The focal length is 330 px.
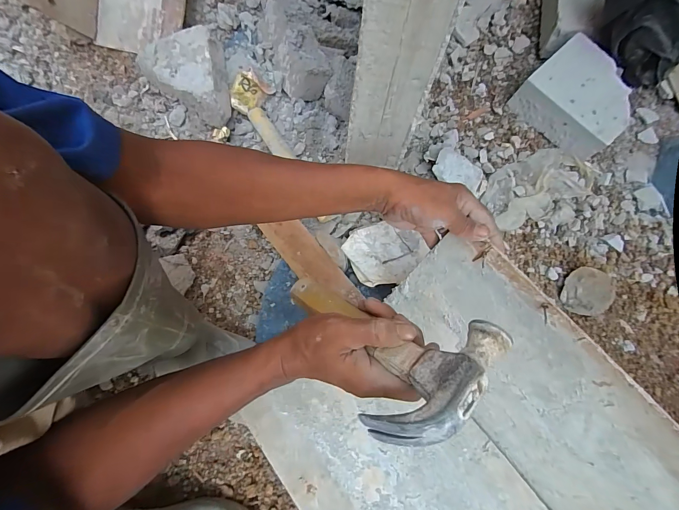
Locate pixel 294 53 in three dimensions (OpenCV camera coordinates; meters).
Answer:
(-0.089, -0.395, 0.640)

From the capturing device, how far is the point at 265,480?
0.49 metres

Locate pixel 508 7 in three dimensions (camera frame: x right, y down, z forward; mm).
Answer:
(392, -572, 755)

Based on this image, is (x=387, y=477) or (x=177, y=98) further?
(x=177, y=98)

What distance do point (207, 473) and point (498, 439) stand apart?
0.42 metres

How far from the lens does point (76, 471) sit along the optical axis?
0.842 ft

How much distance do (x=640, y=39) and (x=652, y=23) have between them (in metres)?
0.04

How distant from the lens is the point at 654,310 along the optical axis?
23.77 inches

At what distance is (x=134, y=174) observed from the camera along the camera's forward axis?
28.9 centimetres

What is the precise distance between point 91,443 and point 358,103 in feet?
1.38

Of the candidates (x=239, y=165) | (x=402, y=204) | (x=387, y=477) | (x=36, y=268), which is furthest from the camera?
(x=387, y=477)

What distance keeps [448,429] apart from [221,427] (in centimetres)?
40.8

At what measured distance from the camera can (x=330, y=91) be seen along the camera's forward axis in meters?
0.66

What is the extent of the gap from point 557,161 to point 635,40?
0.24 metres

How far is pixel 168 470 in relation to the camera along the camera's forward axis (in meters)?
0.49

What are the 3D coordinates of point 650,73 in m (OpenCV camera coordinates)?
(0.619, -0.361, 0.649)

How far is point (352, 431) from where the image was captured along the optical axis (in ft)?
1.37

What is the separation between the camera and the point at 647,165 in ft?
2.20

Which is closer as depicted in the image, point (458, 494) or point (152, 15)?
point (458, 494)

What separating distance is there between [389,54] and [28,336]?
35.5 centimetres

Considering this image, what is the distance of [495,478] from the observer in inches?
16.67

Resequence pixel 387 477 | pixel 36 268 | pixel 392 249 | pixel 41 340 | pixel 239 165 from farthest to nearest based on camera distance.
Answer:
pixel 392 249 > pixel 387 477 > pixel 239 165 > pixel 41 340 > pixel 36 268

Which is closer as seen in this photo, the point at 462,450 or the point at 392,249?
the point at 462,450
